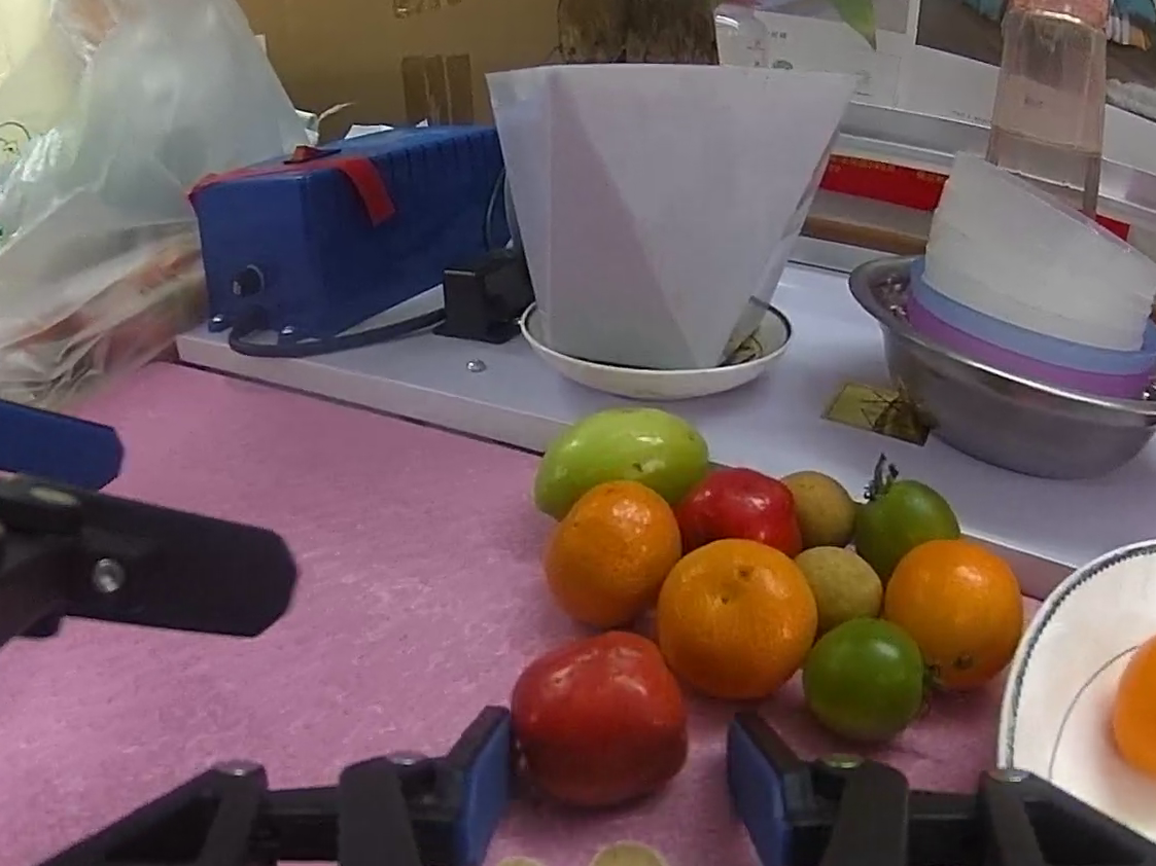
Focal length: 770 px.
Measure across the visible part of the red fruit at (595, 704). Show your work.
Physical size ≈ 3.5 cm
Edge pixels: (574, 641), (627, 802)
Size in pixels = sqrt((627 - 574)^2 + (802 - 641)^2) = 169 px
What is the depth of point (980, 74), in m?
0.376
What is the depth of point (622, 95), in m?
0.190
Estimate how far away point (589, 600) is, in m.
0.191
